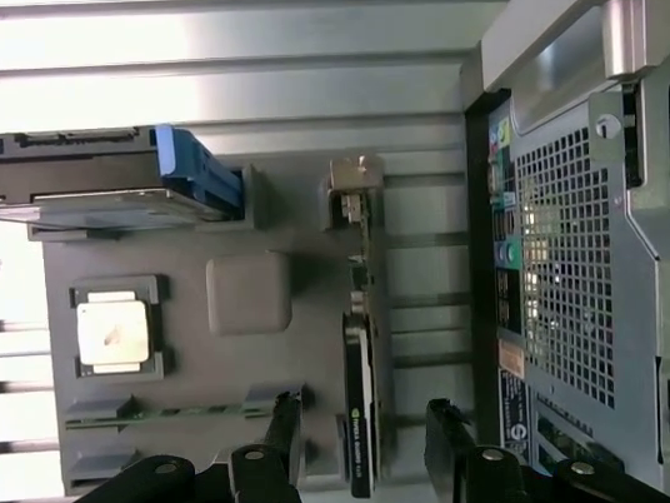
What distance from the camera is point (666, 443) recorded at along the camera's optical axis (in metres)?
0.157

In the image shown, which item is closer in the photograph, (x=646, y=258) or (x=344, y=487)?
(x=646, y=258)

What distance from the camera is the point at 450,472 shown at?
0.360ft

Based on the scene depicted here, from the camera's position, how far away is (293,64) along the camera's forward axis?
32.2 centimetres

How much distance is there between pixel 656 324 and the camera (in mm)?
156

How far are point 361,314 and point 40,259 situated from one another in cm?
22.1

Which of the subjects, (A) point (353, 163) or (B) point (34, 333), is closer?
(A) point (353, 163)

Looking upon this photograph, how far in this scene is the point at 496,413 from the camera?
311 mm

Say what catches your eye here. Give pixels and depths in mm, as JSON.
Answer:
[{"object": "open computer case", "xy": [570, 247], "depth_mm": 212}, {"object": "gpu", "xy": [360, 386], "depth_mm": 242}]

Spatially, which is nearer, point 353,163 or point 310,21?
point 353,163

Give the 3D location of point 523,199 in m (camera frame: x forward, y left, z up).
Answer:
(0.260, -0.100, 0.027)

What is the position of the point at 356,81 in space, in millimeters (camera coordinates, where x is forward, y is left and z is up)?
(323, -14, 110)

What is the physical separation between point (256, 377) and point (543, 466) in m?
0.186

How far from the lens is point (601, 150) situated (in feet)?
0.558

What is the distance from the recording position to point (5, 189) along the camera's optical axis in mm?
165

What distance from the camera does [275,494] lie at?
0.085m

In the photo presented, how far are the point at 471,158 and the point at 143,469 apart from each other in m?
0.263

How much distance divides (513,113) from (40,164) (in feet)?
0.741
